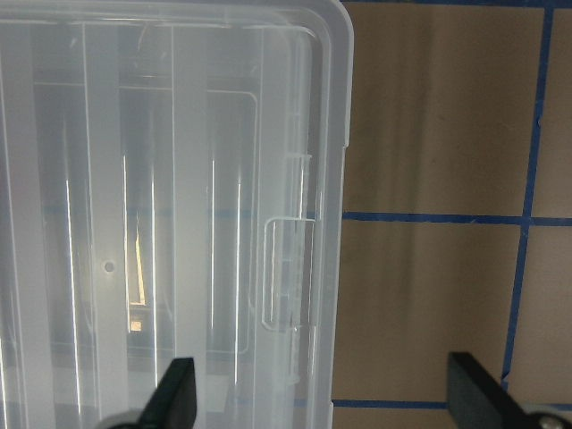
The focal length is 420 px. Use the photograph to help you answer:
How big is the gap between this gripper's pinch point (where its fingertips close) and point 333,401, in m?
0.407

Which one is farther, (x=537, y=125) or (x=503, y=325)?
(x=503, y=325)

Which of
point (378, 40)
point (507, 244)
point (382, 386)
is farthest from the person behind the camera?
point (382, 386)

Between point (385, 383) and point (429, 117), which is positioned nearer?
point (429, 117)

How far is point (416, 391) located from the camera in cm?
52.1

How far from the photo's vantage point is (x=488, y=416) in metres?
0.115

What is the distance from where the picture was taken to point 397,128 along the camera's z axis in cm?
46.7

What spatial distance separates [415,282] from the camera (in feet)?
1.631

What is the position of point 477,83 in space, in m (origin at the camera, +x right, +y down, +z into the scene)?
(0.209, -0.145, 0.458)

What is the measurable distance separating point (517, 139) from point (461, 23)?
143mm

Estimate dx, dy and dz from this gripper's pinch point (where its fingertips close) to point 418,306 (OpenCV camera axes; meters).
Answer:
(0.146, 0.053, 0.342)

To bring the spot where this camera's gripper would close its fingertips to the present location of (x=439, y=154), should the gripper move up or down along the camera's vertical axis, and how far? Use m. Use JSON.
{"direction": "up", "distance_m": 0.126}

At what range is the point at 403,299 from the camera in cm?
50.1

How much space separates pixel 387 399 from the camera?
0.523 m

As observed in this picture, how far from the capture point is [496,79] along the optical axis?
1.500 feet

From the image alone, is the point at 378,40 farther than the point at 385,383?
No

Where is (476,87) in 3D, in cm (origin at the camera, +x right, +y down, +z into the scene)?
(20.9, -14.1, 45.9)

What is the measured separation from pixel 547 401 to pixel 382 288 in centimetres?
26.3

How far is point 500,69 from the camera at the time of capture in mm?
455

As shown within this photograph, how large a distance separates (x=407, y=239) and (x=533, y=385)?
0.825ft

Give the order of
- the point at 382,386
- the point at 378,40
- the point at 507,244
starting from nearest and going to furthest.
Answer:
the point at 378,40, the point at 507,244, the point at 382,386

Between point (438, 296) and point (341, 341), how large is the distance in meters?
0.129

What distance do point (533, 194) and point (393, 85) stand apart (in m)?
0.205

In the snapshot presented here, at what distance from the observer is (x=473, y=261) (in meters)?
0.492

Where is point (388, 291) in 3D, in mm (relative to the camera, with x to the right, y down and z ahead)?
(120, 93, 499)

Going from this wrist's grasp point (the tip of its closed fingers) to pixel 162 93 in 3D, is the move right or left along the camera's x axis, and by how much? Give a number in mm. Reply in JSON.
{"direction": "left", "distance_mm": 135}

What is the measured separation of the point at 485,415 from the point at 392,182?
0.378 m
